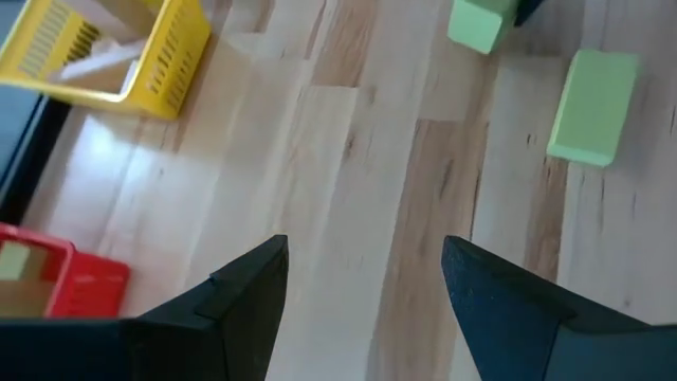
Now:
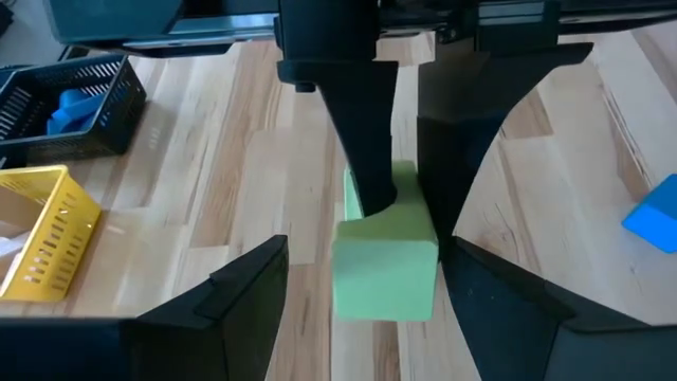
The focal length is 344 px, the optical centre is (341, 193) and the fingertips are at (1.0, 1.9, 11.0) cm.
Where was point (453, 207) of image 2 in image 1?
out of view
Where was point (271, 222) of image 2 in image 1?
[412, 73]
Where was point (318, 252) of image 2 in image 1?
[471, 112]
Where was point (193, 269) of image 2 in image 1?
[313, 109]
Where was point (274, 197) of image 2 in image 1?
[419, 41]
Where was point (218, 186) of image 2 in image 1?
[347, 21]
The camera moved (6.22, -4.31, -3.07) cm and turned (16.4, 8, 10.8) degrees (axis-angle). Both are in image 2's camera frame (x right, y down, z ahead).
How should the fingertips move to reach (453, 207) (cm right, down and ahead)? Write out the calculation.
In image 1: out of view, so can't triangulate
Depth ≈ 11.6 cm
Right of the camera = (x - centre x) × depth / focal length = (453 - 341) × 11.6 / 344 = 3.8 cm
Down from the camera = (y - centre y) × depth / focal length = (207 - 193) × 11.6 / 344 = 0.5 cm
From the fingertips = (right, down, depth) - fingertips = (3.8, 0.5, 11.6) - (1.0, 1.9, 11.0) = (2.8, -1.4, 0.6) cm
Between the fingers? maybe
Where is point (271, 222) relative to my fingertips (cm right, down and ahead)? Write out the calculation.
In image 1: (412, 73)
Lens distortion: small
Corrected for the turn = (412, 73) rotated by (-16.4, -8, -10.8) degrees = (347, 171)
Disparity in x = 347 - 271 = 76 px
Pixels from centre = 347 - 341 = 6 px
Depth = (focal length × move right - pixels from centre × move ahead) / disparity = (344 × 6.22 - 6 × (-3.07)) / 76 = (2139.68 - (-18.42)) / 76 = 2158.1 / 76 = 28.4 cm
Right of the camera = (x - centre x) × depth / focal length = (271 - 341) × 28.4 / 344 = -5.8 cm
Down from the camera = (y - centre y) × depth / focal length = (222 - 193) × 28.4 / 344 = 2.4 cm
From the fingertips = (right, down, depth) - fingertips = (-5.8, 2.4, 28.4) - (1.0, 1.9, 11.0) = (-6.8, 0.5, 17.4) cm
Between the fingers? no
